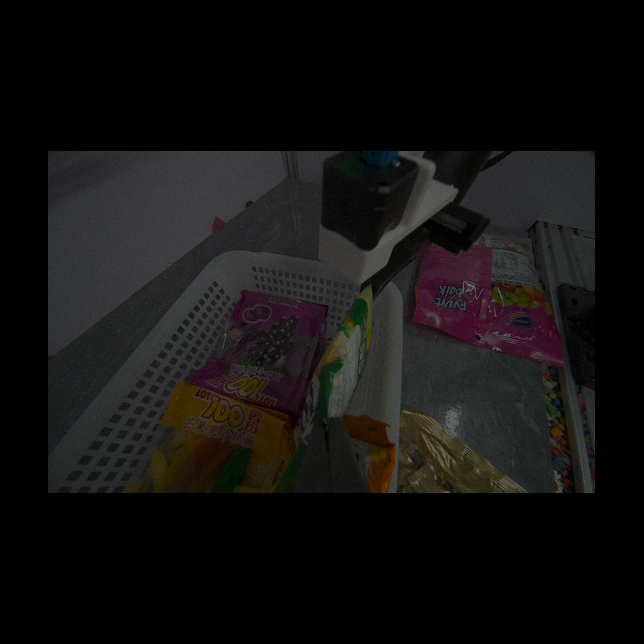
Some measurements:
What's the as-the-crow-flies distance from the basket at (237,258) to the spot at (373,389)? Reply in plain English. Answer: About 24.2cm, straight-line.
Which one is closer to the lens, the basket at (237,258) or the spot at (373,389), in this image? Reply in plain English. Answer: Pretty sure it's the spot at (373,389).
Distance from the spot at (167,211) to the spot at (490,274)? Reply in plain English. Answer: Just about 64.1cm.
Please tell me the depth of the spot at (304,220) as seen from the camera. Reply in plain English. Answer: About 51.8cm.
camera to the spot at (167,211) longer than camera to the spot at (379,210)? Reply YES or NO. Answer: YES.
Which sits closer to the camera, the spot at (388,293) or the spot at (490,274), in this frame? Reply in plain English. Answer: The spot at (388,293).
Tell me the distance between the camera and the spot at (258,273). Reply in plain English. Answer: 28.6cm or so.
